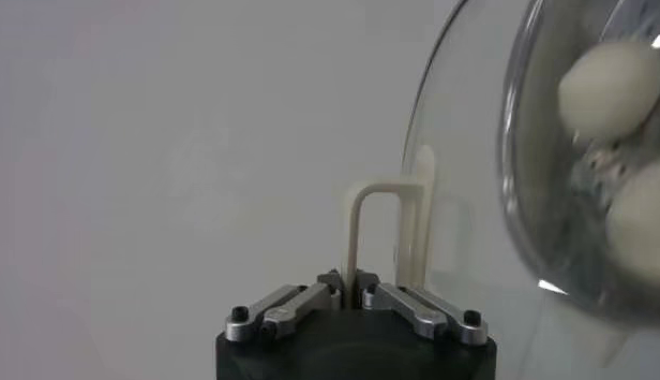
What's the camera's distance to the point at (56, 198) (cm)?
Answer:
56.7 cm
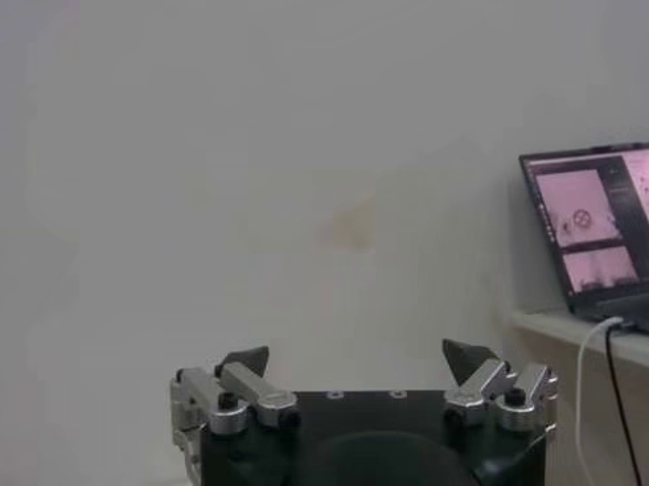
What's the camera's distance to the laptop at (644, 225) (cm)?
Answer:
66.2 cm
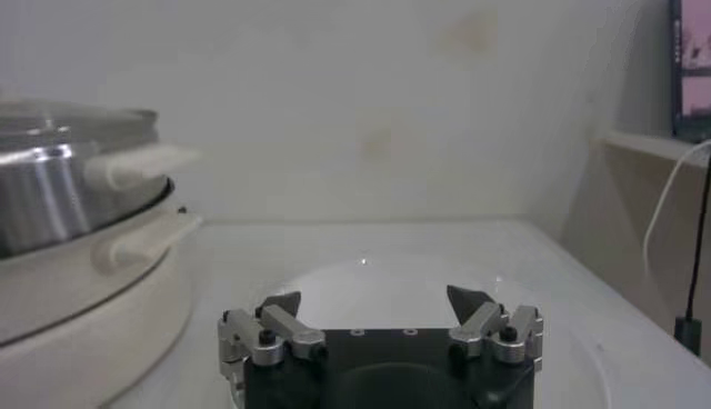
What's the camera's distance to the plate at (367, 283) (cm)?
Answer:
45.3 cm
